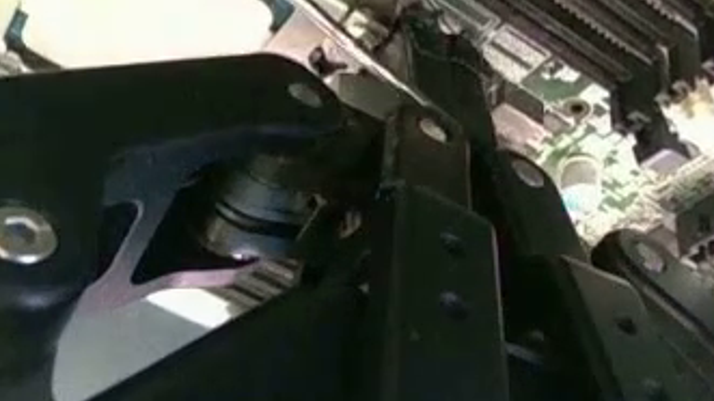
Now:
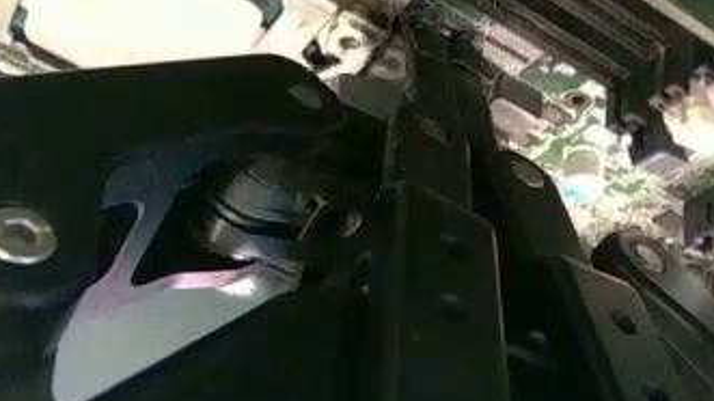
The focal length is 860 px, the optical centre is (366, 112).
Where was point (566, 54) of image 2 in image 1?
[570, 56]
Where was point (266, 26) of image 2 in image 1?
[274, 29]
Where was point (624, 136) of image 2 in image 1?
[627, 137]
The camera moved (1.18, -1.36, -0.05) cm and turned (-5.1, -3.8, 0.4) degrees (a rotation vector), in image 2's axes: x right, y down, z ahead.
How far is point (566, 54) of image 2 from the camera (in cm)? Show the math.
Same point in image 1: (570, 56)
Lens distortion: small
With the camera's turn undone = (570, 56) rotated by (5.1, 3.8, -0.4) degrees = (633, -25)
Disparity in y = -25 − 54 = -79 px
Pixels from centre = -25 − 112 = -137 px
Depth = (focal length × move down − pixels from centre × move ahead) / disparity = (860 × (-1.36) − (-137) × (-0.05)) / (-79) = (-1169.6 − 6.85) / (-79) = -1176.45 / (-79) = 14.9 cm
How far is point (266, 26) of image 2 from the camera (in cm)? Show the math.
Same point in image 1: (274, 29)
Lens distortion: small
With the camera's turn undone = (274, 29) rotated by (5.1, 3.8, -0.4) degrees = (330, -48)
Disparity in y = -48 − 26 = -74 px
Pixels from centre = -48 − 112 = -160 px
Depth = (focal length × move down − pixels from centre × move ahead) / disparity = (860 × (-1.36) − (-160) × (-0.05)) / (-74) = (-1169.6 − 8) / (-74) = -1177.6 / (-74) = 15.9 cm
